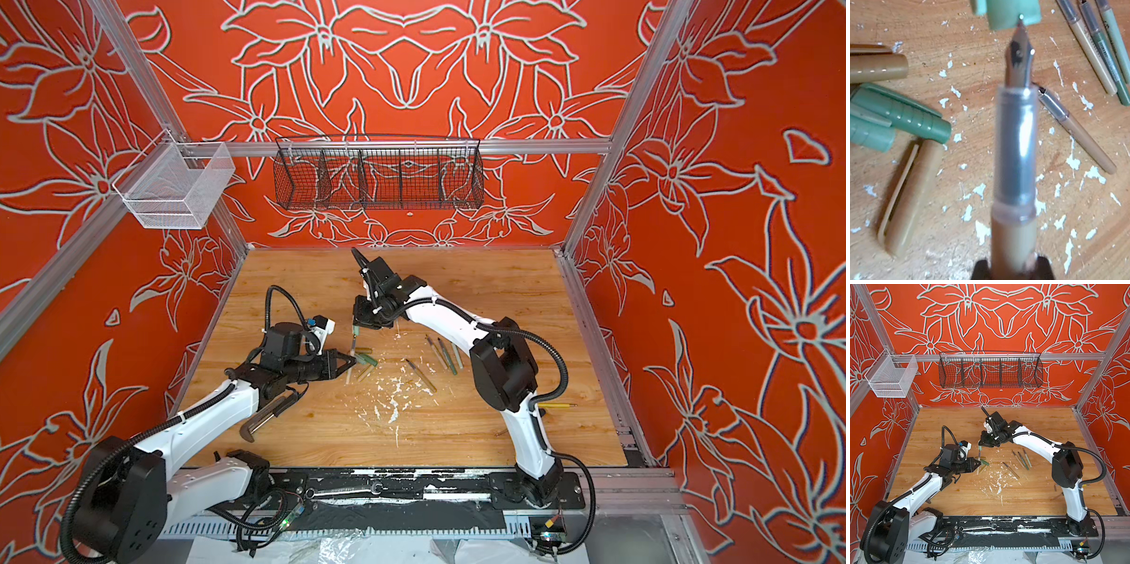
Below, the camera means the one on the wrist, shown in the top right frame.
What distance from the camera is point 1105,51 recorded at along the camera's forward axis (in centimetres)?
31.1

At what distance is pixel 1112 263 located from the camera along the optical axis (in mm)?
302

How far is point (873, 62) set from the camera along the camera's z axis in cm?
17.0

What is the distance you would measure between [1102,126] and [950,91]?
168 millimetres

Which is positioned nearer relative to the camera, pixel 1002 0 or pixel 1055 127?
pixel 1002 0

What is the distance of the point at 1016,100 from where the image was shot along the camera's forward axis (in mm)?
75

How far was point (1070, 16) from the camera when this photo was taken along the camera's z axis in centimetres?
28.3

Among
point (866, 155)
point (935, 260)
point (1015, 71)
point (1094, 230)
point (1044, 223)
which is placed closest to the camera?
point (1015, 71)

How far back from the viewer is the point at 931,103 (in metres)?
0.20

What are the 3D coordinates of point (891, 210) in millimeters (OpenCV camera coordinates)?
(-51, 33, 182)

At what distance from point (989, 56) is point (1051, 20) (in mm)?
84

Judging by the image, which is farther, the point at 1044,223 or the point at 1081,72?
the point at 1081,72

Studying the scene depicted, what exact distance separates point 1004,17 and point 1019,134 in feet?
0.09

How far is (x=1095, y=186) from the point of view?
296 mm

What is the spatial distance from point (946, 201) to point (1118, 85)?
21.6cm

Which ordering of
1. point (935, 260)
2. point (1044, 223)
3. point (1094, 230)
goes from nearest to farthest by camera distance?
1. point (935, 260)
2. point (1044, 223)
3. point (1094, 230)

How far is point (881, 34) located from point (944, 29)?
43mm

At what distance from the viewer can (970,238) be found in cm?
21.3

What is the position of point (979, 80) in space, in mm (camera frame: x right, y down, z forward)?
(-7, -40, 223)

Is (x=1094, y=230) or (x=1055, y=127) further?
(x=1094, y=230)

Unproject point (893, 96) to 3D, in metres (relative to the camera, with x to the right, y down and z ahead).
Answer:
(-0.053, -0.023, 0.180)

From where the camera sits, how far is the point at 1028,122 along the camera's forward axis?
3.00 inches

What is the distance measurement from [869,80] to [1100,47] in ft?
0.75
